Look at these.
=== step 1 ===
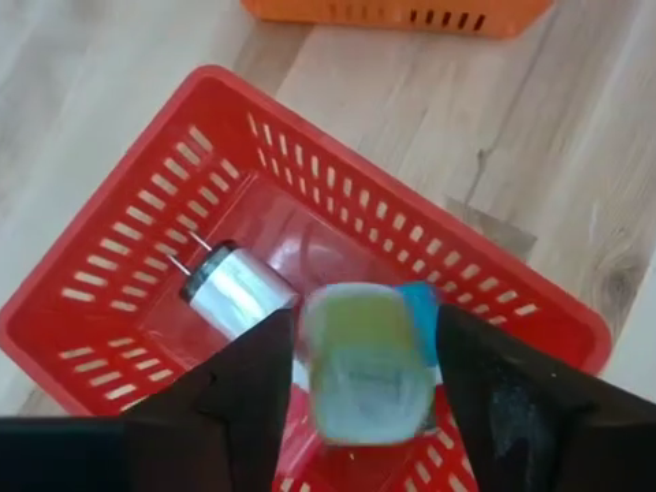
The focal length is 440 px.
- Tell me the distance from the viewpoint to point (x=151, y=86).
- 214 millimetres
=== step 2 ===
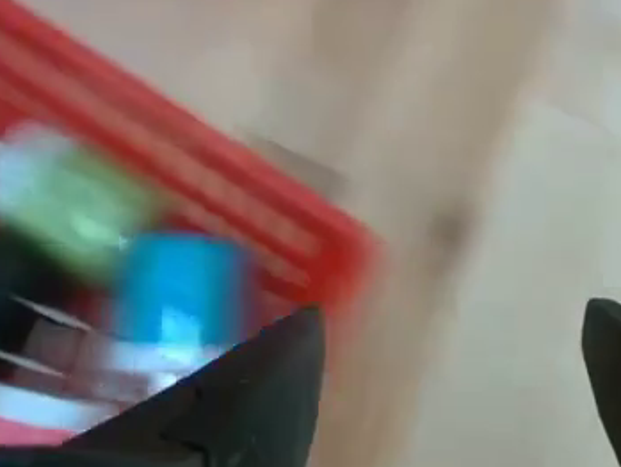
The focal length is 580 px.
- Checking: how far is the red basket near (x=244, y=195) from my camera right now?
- 140 millimetres
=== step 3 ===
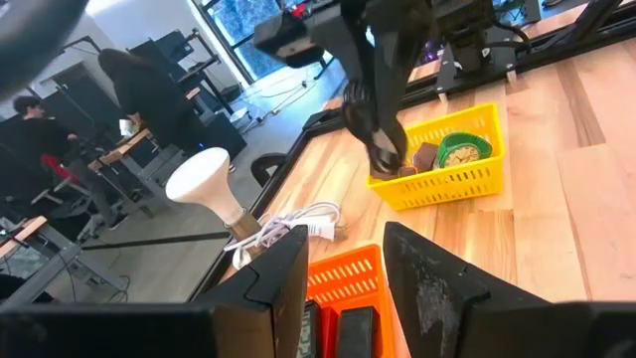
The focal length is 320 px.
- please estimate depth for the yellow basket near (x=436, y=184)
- 357 millimetres
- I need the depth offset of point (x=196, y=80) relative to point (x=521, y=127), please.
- 3462 millimetres
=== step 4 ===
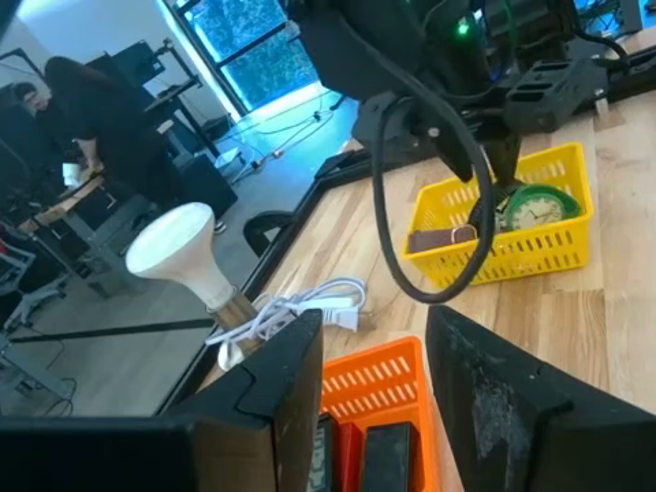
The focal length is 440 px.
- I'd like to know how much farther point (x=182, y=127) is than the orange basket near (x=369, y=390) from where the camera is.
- 3652 millimetres
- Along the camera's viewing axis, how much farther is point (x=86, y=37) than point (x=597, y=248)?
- 3665 millimetres
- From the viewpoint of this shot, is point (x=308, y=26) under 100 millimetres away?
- nope
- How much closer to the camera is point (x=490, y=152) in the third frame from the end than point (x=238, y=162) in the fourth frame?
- 4163 millimetres
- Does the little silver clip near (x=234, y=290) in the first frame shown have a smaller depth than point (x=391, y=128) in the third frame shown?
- yep
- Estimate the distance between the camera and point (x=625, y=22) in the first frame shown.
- 198 millimetres
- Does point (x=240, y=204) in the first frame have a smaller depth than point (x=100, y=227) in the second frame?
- nope
